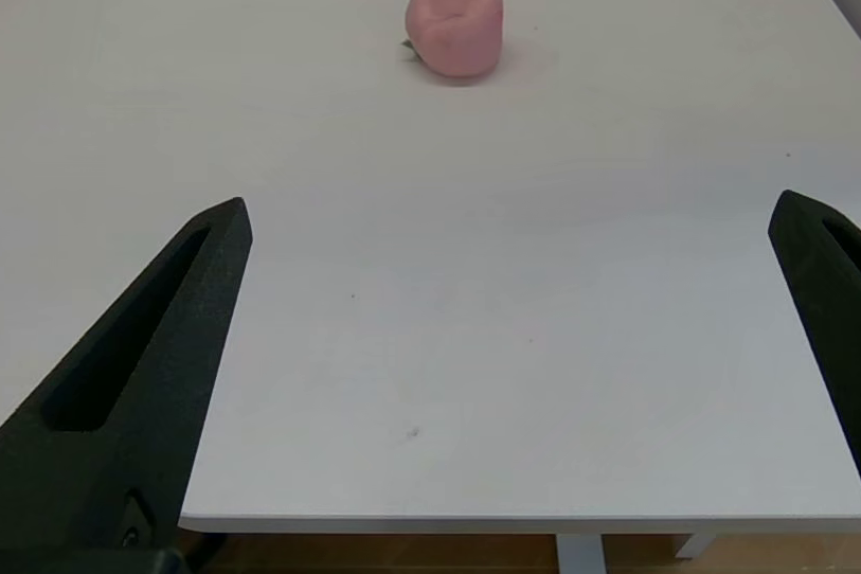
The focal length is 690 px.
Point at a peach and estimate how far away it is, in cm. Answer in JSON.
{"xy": [456, 1], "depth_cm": 42.1}
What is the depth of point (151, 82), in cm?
43.3
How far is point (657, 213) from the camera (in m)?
0.35
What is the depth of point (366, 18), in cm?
48.3
